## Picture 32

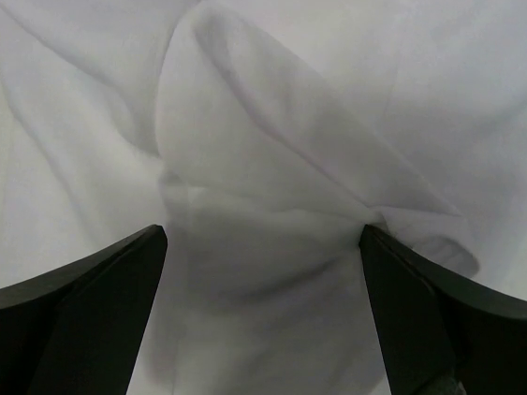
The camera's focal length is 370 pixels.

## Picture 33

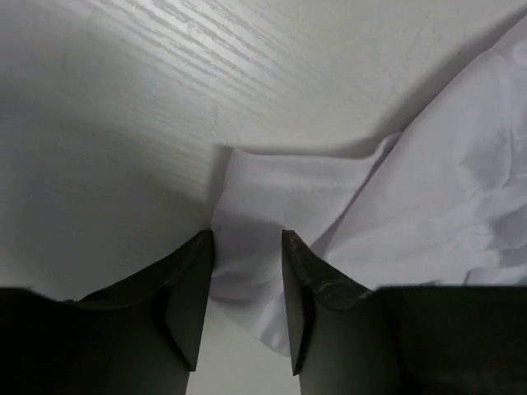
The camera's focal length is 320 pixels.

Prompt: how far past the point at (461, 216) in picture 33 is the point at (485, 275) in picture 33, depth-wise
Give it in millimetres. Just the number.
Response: 29

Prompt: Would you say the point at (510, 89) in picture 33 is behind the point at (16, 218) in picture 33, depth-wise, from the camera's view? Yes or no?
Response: Yes

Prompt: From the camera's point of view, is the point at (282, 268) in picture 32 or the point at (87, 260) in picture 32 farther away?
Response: point at (282, 268) in picture 32

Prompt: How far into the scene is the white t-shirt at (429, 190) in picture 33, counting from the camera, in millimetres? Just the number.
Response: 167

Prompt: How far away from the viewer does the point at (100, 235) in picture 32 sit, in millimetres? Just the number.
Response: 171

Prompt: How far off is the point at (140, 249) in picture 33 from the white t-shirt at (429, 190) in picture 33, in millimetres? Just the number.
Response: 146

